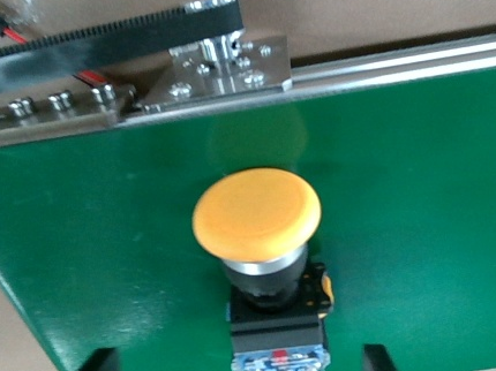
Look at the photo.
Operator: Tell me if the yellow button @ (x=258, y=213) would slide into a 0.9 inches opening without touching the sides.
Robot: no
Operator: Work out how far the yellow button @ (x=258, y=213) is from the camera's viewpoint.
Robot: about 5.5 inches
